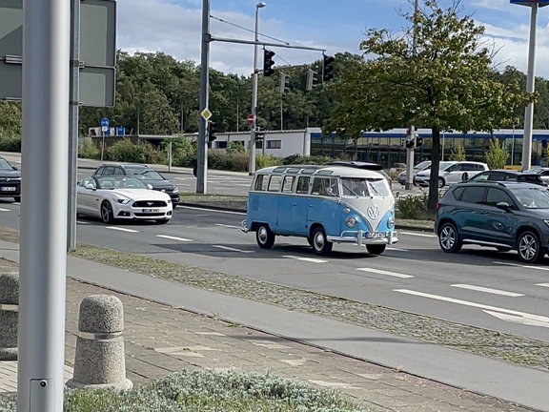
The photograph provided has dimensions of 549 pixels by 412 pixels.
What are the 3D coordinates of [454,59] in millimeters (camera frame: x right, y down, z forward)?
(5648, -4600, 27581)

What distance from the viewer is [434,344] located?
9302mm

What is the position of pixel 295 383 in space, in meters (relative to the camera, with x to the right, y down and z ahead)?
(0.15, 1.28, 6.32)

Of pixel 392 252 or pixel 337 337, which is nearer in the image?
pixel 337 337

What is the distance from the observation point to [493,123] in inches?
1092

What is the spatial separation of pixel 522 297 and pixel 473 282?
1506 mm

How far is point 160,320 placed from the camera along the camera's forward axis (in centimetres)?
996

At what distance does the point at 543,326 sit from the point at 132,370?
573 centimetres

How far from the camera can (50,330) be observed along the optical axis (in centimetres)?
387

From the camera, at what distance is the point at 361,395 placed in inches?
271

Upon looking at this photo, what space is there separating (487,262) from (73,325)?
421 inches

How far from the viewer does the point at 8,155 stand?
7018 centimetres

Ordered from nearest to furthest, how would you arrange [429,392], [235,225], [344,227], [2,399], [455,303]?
[2,399], [429,392], [455,303], [344,227], [235,225]

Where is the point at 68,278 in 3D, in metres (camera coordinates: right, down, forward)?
(-3.11, 1.09, 13.21)

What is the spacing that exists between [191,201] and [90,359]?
2715 centimetres

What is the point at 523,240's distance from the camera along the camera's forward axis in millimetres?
17970

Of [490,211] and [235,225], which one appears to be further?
[235,225]

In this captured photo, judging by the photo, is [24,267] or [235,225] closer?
[24,267]

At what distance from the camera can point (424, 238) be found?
912 inches

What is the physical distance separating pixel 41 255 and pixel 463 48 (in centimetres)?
2559

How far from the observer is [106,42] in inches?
367

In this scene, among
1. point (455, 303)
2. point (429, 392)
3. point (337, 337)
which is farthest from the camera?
point (455, 303)

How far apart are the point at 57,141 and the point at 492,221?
52.4 feet
